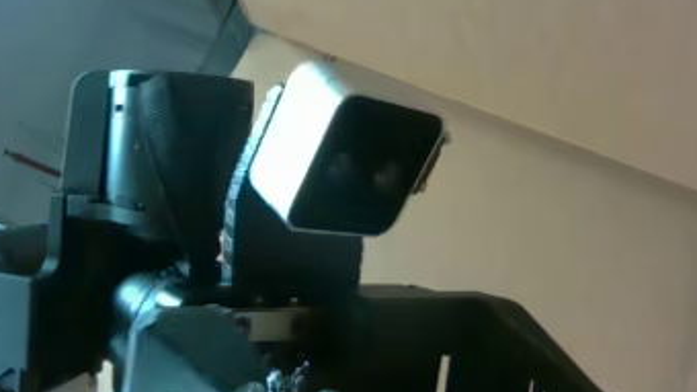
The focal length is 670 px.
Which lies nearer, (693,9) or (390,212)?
(390,212)

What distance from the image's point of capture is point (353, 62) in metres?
1.02

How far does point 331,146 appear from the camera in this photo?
0.587ft

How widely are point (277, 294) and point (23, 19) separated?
10.892ft

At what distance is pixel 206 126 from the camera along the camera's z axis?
24.1cm

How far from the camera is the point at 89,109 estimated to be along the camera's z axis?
254 millimetres

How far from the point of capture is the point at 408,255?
1.04 m

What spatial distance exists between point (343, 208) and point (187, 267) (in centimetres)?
8.2

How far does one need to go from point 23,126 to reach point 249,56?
2.63 meters

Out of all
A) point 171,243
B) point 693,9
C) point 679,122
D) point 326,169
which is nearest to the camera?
point 326,169

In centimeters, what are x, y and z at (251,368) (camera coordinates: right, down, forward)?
(-2.1, 3.6, 14.0)

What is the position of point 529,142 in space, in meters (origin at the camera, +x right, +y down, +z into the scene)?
(0.289, -0.086, 1.082)

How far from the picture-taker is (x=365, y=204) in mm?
196

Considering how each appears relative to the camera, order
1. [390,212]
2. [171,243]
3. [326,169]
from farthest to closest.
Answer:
1. [171,243]
2. [390,212]
3. [326,169]

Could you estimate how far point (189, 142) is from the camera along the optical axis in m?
0.24

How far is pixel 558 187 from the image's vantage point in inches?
41.48

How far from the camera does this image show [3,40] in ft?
9.71

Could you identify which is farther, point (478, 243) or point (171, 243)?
point (478, 243)

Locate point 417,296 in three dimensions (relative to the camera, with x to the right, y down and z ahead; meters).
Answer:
(0.022, 0.032, 0.218)

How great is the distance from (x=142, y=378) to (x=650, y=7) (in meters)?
0.63

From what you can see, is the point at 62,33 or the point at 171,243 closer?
the point at 171,243

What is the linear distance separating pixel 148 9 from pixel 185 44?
0.58m

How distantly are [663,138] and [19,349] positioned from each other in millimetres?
789
